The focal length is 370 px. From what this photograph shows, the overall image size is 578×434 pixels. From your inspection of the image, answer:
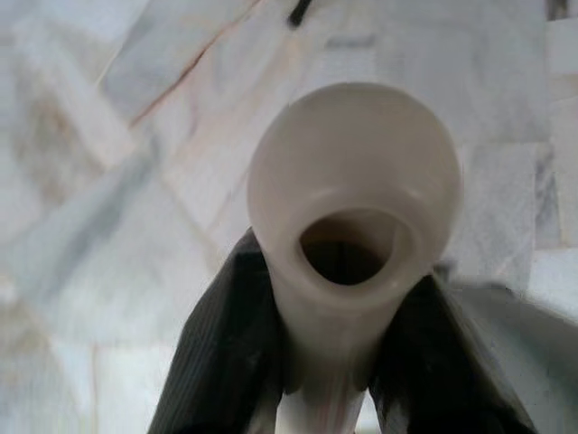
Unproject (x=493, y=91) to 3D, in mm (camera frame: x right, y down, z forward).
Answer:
(414, -258, 757)

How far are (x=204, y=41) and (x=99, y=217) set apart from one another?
0.381 meters

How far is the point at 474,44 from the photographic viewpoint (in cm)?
78.0

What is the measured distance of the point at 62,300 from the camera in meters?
0.643

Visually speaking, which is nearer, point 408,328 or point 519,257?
point 408,328

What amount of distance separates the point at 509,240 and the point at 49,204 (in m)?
0.834

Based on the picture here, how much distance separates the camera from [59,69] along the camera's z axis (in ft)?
2.411

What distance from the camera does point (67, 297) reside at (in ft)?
2.112

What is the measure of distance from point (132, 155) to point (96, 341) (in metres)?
0.333

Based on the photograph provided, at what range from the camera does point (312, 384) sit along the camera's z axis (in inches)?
2.77

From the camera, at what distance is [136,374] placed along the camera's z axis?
0.637 metres

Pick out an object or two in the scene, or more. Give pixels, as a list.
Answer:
- white hollow handle (353,155)

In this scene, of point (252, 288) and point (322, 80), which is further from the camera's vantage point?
point (322, 80)

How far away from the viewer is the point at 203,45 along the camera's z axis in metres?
0.694

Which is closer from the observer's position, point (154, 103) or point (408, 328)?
point (408, 328)

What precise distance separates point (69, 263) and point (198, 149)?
0.994ft

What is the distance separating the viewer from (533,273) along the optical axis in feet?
2.167

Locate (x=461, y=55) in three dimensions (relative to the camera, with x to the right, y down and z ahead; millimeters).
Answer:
(356, -341, 776)
